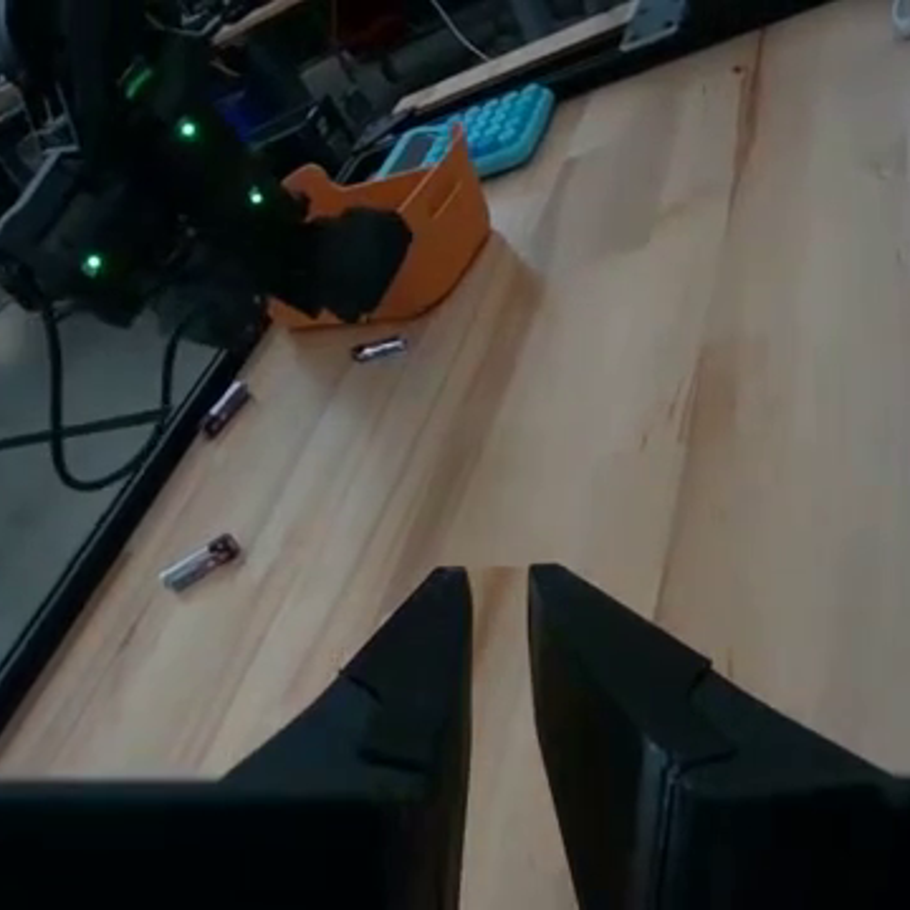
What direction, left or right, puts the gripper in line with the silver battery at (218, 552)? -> left
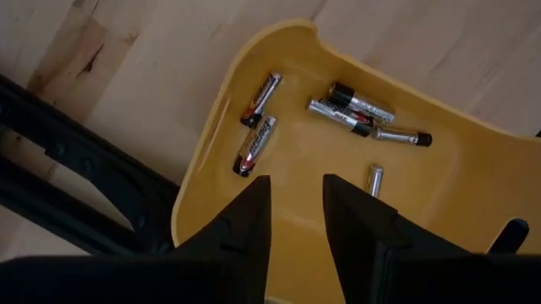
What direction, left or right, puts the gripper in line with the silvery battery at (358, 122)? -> right
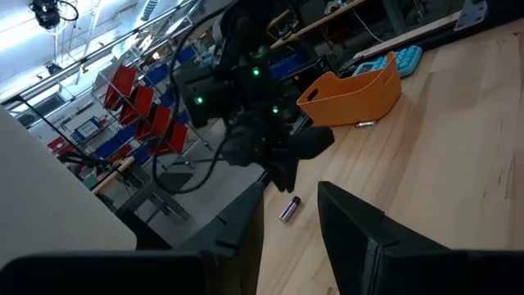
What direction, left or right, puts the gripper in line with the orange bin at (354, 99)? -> right
